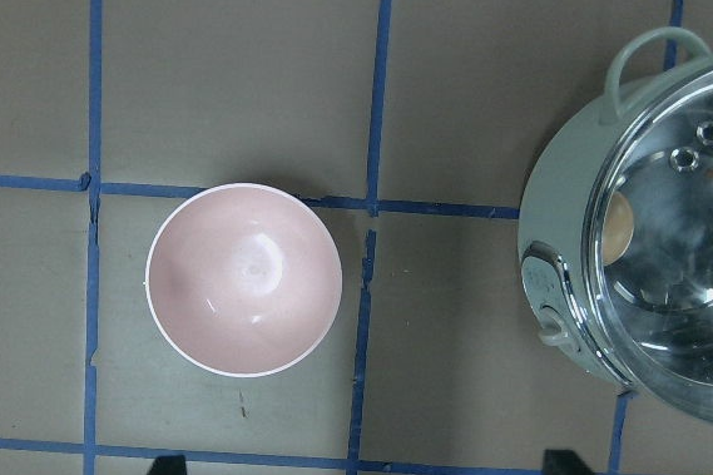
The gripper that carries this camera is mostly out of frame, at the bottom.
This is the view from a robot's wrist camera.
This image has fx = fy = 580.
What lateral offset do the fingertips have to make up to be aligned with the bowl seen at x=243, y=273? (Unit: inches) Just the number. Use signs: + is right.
-2.9
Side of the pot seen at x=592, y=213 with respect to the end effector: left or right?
right
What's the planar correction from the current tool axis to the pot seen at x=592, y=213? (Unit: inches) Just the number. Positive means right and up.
[6.5, 2.5]
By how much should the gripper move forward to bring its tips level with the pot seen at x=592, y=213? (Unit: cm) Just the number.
22.1
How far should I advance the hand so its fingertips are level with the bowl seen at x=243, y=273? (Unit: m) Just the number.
0.345
